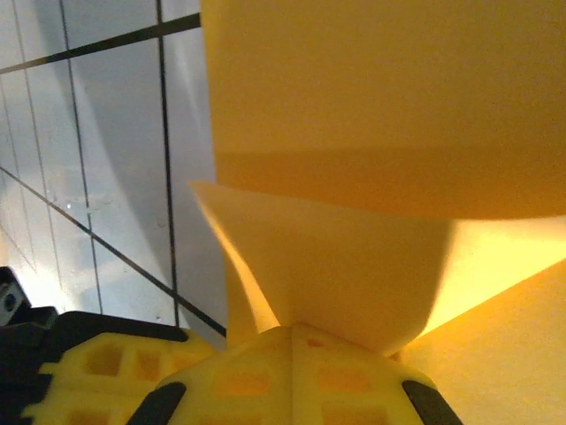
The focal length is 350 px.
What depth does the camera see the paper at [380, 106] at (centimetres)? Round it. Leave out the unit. 7
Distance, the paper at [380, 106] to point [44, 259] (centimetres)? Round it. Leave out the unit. 36
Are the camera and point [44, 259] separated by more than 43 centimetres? nope
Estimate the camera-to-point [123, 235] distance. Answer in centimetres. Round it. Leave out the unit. 17
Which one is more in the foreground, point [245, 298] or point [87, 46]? point [245, 298]
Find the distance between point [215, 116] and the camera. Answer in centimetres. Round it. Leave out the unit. 10
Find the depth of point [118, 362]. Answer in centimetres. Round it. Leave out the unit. 10
